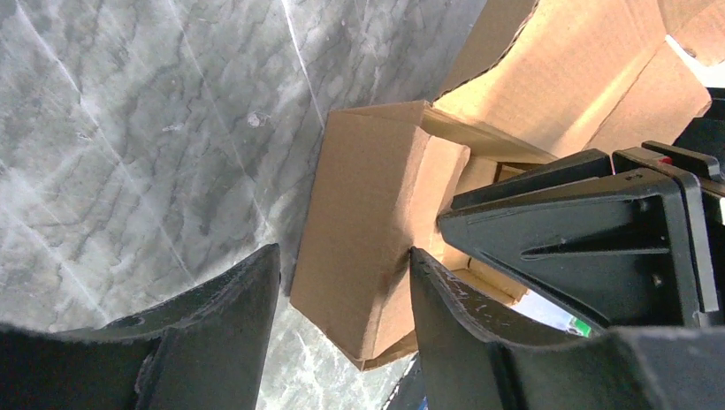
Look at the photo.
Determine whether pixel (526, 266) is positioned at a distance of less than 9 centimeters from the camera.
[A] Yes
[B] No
[B]
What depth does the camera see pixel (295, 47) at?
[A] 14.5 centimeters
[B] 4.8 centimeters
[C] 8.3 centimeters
[A]
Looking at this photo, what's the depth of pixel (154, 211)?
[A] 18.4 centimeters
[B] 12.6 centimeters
[B]
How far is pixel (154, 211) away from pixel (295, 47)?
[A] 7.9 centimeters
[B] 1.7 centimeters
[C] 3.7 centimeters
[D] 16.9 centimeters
[A]
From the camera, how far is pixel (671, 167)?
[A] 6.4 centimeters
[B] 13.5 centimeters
[B]
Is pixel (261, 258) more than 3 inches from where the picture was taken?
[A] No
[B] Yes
[B]
